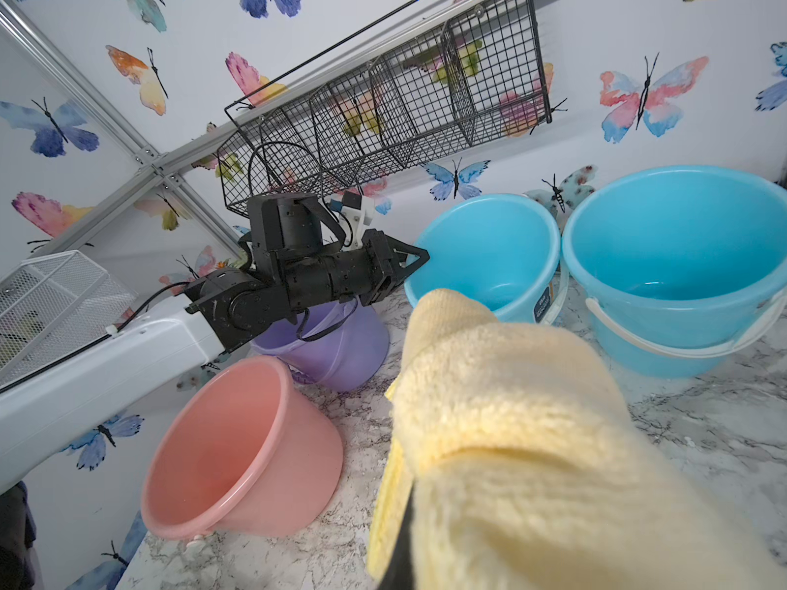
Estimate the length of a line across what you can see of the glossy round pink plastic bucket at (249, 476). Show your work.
Physical span ≈ 22.2 cm
Edge pixels: (185, 407), (286, 535)
Span in pixels = √((286 − 185)² + (535 − 407)²) = 163 px
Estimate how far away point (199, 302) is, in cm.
29.8
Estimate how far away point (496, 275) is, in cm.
57.0
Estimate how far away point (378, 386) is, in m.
0.608
